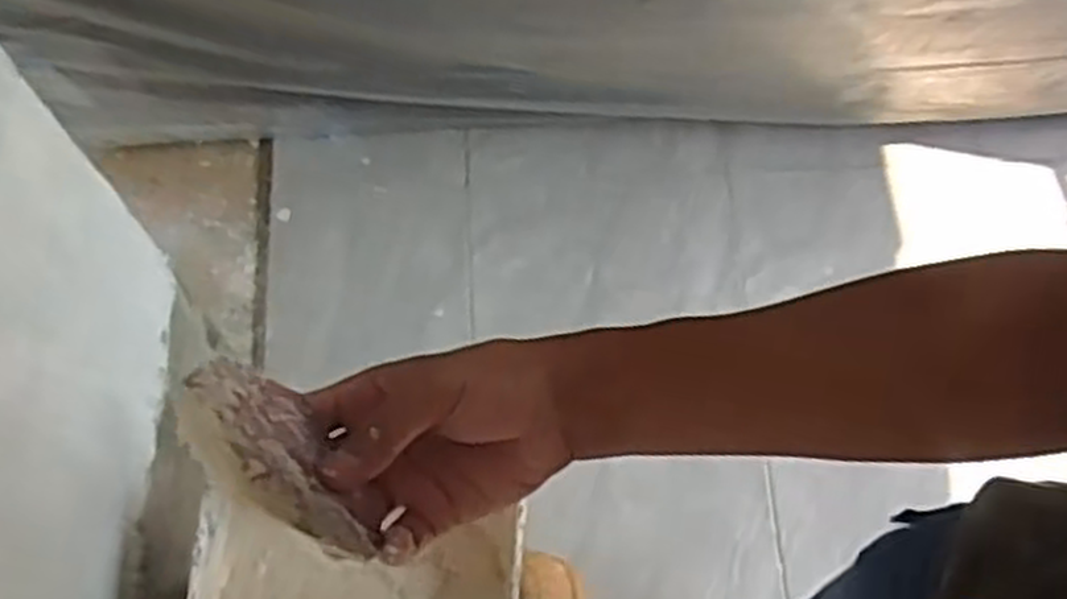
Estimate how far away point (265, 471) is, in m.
0.387
